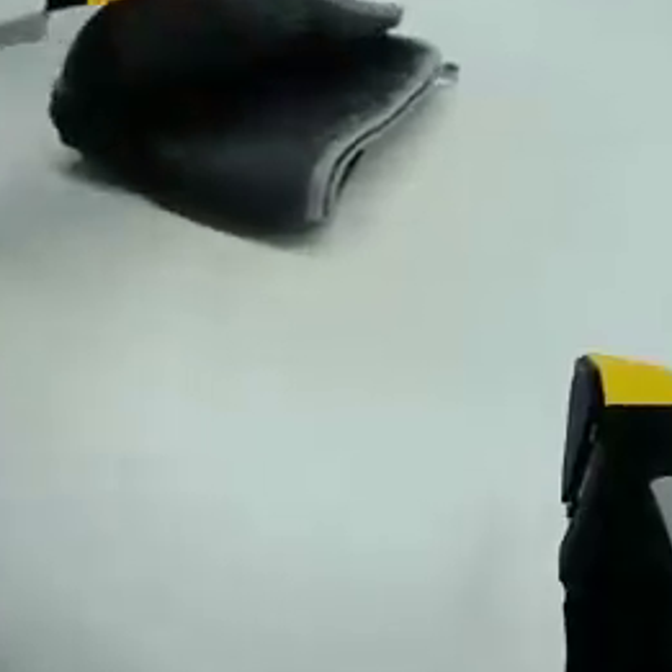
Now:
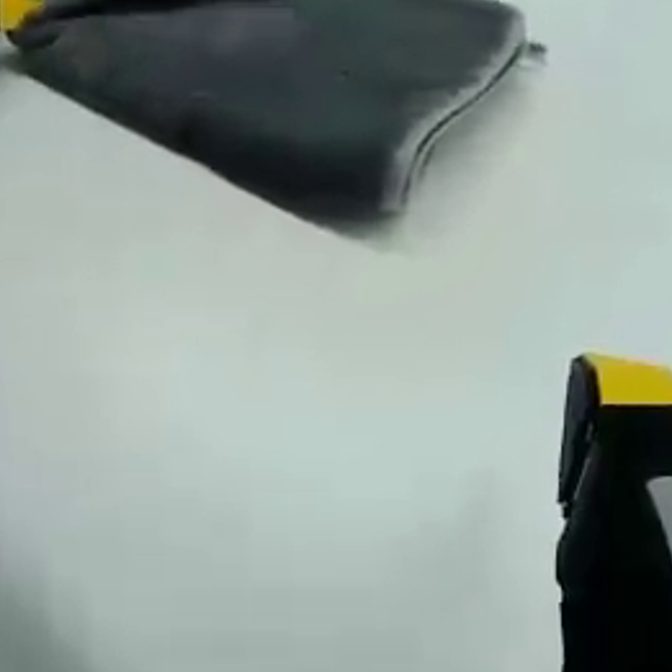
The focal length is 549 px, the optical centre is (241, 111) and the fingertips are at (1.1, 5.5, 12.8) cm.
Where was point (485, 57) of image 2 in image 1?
[399, 80]
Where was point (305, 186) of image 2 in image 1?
[230, 209]
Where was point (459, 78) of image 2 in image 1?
[372, 101]
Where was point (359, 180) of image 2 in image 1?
[280, 203]
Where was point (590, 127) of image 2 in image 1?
[507, 135]
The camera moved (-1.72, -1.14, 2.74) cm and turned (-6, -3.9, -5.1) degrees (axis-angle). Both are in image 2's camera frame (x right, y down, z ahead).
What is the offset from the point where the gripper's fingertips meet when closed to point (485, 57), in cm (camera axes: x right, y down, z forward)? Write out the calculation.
Match in image 1: (399, 80)
Lens distortion: too large to triangulate
Depth by eye: about 26.6 cm
Right of the camera: about 12.7 cm
Down from the camera: about -2.8 cm
Offset = (right, down, depth) - fingertips = (12.7, -2.8, 26.6) - (1.1, 5.5, 12.8) = (11.6, -8.3, 13.8) cm
Would the fingertips close on that exact spot? no
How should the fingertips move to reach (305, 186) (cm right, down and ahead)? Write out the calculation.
Match in image 1: (230, 209)
Lens distortion: small
Without the rotation = (230, 209) rotated by (6, 3.9, 5.1) degrees = (261, 151)
Disparity in x = 261 - 305 = -44 px
Pixels from centre = 261 - 241 = 20 px
Depth = (focal length * move right - pixels from centre * move ahead) / disparity = (549 * (-1.72) - 20 * 2.74) / (-44) = (-944.28 - 54.8) / (-44) = -999.08 / (-44) = 22.7 cm
Right of the camera = (x - centre x) * depth / focal length = (305 - 241) * 22.7 / 549 = 2.6 cm
Down from the camera = (y - centre y) * depth / focal length = (186 - 111) * 22.7 / 549 = 3.1 cm
Offset = (right, down, depth) - fingertips = (2.6, 3.1, 22.7) - (1.1, 5.5, 12.8) = (1.5, -2.4, 9.9) cm
Would the fingertips close on that exact spot? no
